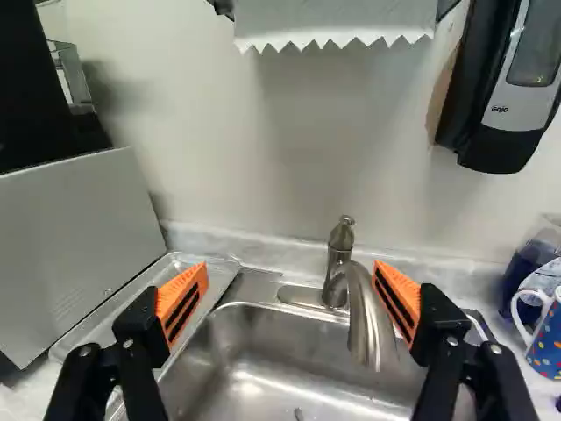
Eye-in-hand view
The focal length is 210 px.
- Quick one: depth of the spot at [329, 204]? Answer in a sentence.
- The camera is separated from the spot at [329, 204] by 0.489 meters.
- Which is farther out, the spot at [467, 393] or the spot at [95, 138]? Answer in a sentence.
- Comparing the spot at [95, 138] and the spot at [467, 393], the more distant object is the spot at [95, 138].
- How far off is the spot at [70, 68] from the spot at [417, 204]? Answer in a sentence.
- A string stretched from the spot at [417, 204] to the spot at [70, 68] would measure 0.728 meters.
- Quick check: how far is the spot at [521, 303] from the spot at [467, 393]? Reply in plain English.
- Straight-line distance, the spot at [521, 303] to the spot at [467, 393]: 0.189 meters.
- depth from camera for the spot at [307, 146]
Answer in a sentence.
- The distance from the camera to the spot at [307, 146] comes out to 0.440 meters.
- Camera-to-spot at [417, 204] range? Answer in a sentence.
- The scene depth at the spot at [417, 204] is 0.440 meters.
